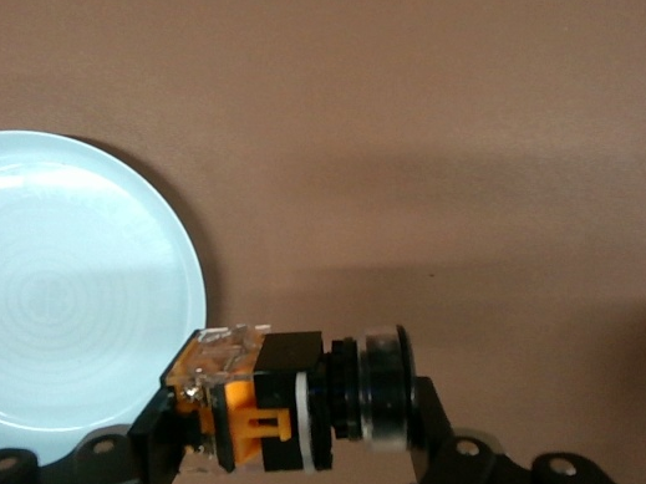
Question: what is distance of the spot at pixel (259, 133) to the camera
Use cm. No need to be exact. Reply in plain English.
Answer: Seen from the camera, the spot at pixel (259, 133) lies at a depth of 27 cm.

Question: what is distance of the spot at pixel (605, 336) to the camera
Use cm. No need to be exact. Reply in plain English.
Answer: Seen from the camera, the spot at pixel (605, 336) lies at a depth of 30 cm.

Question: what is distance of the spot at pixel (478, 45) to the camera
Use cm. No need to be exact. Reply in plain English.
Answer: Seen from the camera, the spot at pixel (478, 45) lies at a depth of 27 cm.

Question: what is distance of the spot at pixel (34, 85) to the camera
Use cm. No need to be exact. Reply in plain English.
Answer: Seen from the camera, the spot at pixel (34, 85) lies at a depth of 26 cm.

Question: what is distance of the spot at pixel (421, 363) to the camera
Use cm. No need to be exact. Reply in plain English.
Answer: Seen from the camera, the spot at pixel (421, 363) lies at a depth of 29 cm.

Question: what is distance of the spot at pixel (443, 444) to the camera
Use cm. No need to be exact. Reply in plain English.
Answer: Seen from the camera, the spot at pixel (443, 444) lies at a depth of 12 cm.

Question: For this image, determine the depth of the spot at pixel (36, 203). Use cm. No need to be exact. Reply in plain English.
Answer: The depth of the spot at pixel (36, 203) is 26 cm.

